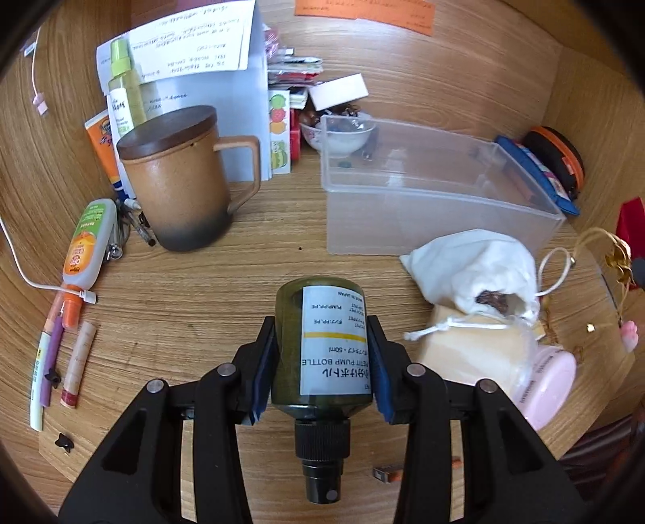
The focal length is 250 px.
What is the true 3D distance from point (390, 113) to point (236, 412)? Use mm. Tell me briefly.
430 millimeters or so.

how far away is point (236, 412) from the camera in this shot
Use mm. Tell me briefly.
63 millimeters from the camera.

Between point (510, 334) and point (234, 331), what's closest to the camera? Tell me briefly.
Point (510, 334).

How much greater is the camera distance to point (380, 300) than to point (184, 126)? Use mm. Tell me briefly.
Close to 54 millimeters.

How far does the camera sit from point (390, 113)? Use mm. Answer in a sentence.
It's 348 millimeters away.

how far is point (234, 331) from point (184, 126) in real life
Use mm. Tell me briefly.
About 152 millimeters apart.

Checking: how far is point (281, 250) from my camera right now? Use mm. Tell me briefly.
Estimated at 217 millimeters.

